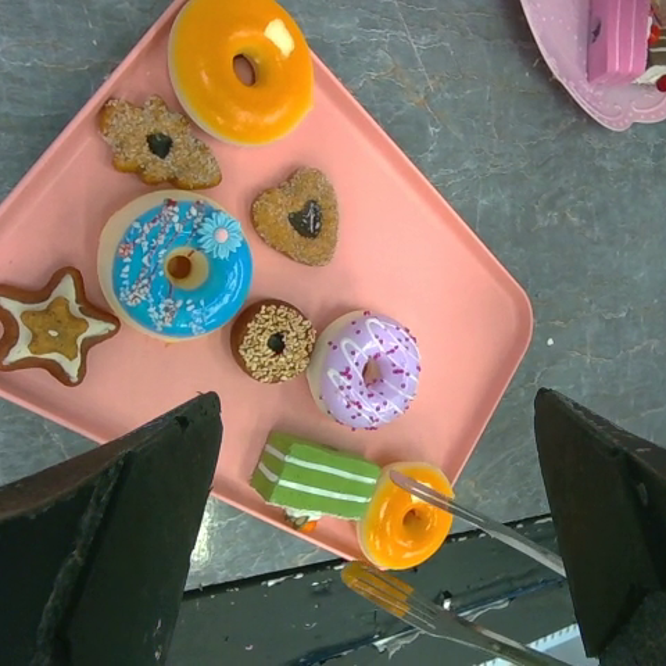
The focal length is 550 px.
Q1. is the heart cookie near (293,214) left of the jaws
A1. yep

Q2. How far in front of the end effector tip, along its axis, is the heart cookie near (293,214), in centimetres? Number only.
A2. 15.5

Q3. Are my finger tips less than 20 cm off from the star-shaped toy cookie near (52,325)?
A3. yep

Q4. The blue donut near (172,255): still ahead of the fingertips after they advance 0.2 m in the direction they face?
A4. nope

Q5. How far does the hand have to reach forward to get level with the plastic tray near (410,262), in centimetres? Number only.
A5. 18.0

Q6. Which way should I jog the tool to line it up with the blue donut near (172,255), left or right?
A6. left

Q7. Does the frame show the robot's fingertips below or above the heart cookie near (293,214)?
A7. below

